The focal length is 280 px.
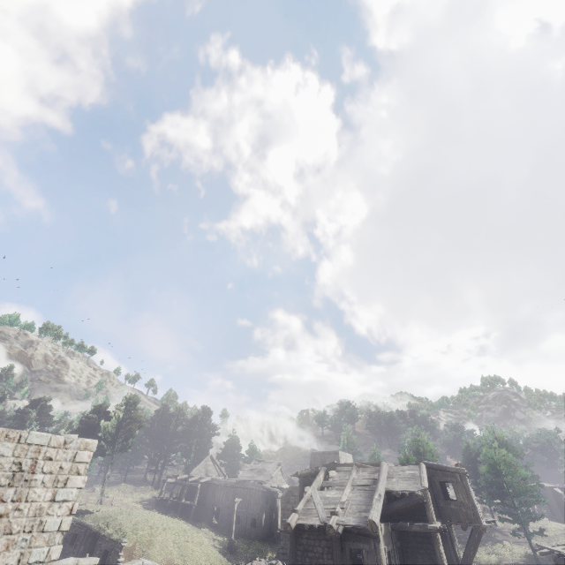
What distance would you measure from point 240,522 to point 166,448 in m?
26.6

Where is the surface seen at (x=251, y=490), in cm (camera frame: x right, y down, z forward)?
(-443, 2939, 3994)

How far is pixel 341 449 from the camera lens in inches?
2088

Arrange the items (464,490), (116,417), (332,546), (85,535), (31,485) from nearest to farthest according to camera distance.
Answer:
(31,485)
(332,546)
(464,490)
(85,535)
(116,417)

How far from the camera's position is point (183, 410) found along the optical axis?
210 ft

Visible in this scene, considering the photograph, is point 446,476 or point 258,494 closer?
point 446,476

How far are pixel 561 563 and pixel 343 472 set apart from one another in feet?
45.0

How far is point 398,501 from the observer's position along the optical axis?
1661 cm

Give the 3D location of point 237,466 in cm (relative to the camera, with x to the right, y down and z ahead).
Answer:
(-1141, 4618, 7088)

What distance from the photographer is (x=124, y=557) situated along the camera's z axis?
2067cm

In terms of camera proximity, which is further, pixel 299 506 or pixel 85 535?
pixel 85 535

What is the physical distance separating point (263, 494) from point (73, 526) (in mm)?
22372

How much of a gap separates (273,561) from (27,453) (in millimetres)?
28339

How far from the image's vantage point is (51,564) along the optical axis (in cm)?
997

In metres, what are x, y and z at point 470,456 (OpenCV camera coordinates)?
(28.53, 26.52, 42.97)

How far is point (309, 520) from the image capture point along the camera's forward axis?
52.4ft

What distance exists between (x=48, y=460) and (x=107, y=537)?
59.4ft

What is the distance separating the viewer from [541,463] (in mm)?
69625

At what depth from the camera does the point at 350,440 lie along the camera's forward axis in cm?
5541

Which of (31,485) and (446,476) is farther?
(446,476)

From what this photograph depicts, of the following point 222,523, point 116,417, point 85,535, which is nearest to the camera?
point 85,535

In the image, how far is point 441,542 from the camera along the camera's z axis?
53.9ft

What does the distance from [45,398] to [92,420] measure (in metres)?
11.8
